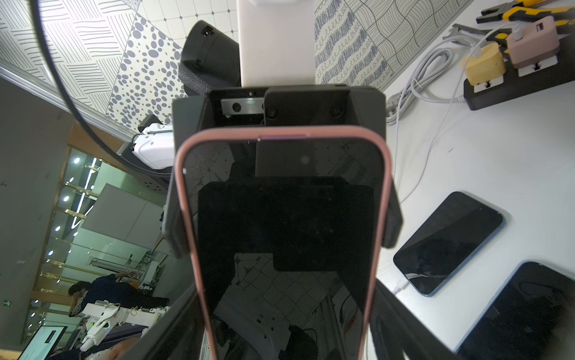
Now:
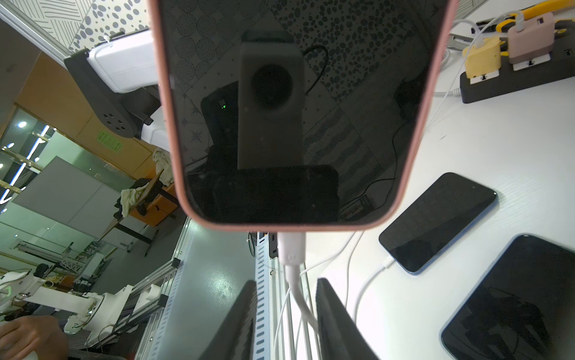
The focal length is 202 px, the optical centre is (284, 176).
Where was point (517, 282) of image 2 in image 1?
[522, 309]
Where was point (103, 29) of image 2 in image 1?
[128, 93]
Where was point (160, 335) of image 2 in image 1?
hidden
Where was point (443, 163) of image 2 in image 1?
[450, 180]
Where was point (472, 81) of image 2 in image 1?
[475, 89]
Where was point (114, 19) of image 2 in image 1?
[136, 83]
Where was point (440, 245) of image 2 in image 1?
[449, 268]
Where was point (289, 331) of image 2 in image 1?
hidden
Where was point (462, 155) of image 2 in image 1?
[470, 170]
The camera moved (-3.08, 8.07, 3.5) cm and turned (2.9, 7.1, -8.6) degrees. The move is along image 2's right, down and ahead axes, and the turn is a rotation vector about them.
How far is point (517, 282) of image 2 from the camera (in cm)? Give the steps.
Match in image 1: (522, 309)
Lens distortion: small, but non-square pixels can throw off triangulation
Estimated depth: about 20.4 cm
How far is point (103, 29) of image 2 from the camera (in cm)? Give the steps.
Match in image 1: (128, 93)
Lens distortion: small, but non-square pixels can throw off triangulation
Estimated depth: about 53.1 cm
